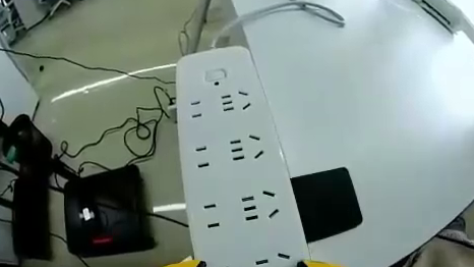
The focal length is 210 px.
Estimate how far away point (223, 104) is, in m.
0.17
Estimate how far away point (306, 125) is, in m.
0.18
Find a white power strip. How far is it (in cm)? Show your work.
Pixel: (242, 212)
Endpoints: (185, 195), (287, 172)
Apparent span = √((287 - 185)² + (195 - 172)²) = 105 px
Actual span ≈ 7.2 cm
Depth = focal length · actual span / apparent span = 210 · 7.2 / 105 = 14.4 cm
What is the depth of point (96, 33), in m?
1.30
